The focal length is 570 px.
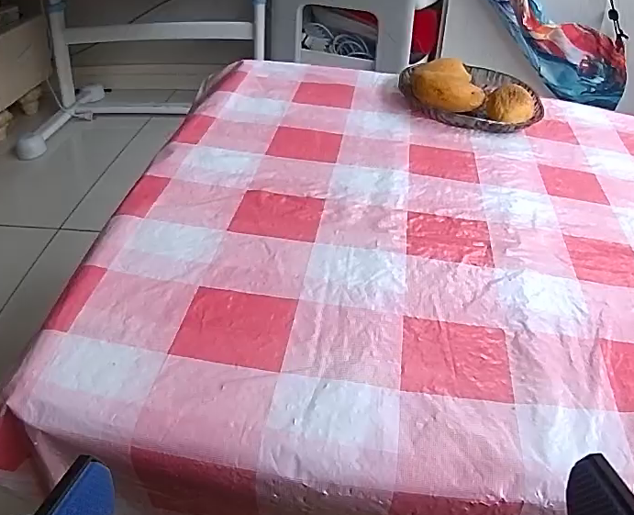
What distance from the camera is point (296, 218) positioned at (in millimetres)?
372

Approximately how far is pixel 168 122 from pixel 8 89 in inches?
19.36

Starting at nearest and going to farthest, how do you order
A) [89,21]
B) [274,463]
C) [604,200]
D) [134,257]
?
[274,463] → [134,257] → [604,200] → [89,21]

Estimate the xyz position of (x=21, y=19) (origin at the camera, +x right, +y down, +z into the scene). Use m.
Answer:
(-0.859, -0.706, 1.384)

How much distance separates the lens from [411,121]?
51.4 cm

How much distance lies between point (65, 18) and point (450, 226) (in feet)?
5.147

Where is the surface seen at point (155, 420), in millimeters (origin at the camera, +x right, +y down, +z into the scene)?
(-72, 71, 236)

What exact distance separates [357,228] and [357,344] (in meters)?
0.107

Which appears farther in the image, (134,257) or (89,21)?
(89,21)

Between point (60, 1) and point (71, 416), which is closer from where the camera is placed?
point (71, 416)

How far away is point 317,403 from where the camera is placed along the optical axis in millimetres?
250

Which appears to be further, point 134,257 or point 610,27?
point 610,27

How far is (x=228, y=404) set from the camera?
246 mm

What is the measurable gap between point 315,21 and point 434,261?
3.782 ft

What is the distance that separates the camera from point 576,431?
0.240 meters

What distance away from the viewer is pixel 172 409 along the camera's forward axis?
9.49 inches

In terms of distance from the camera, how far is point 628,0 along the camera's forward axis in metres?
1.160

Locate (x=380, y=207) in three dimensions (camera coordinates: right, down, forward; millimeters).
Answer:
(44, -35, 390)

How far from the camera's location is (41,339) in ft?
0.884

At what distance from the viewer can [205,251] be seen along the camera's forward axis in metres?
0.339

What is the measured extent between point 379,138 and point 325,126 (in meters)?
0.049

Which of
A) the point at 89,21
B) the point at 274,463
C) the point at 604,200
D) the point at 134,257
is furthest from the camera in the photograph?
the point at 89,21

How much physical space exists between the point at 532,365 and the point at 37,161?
55.02 inches
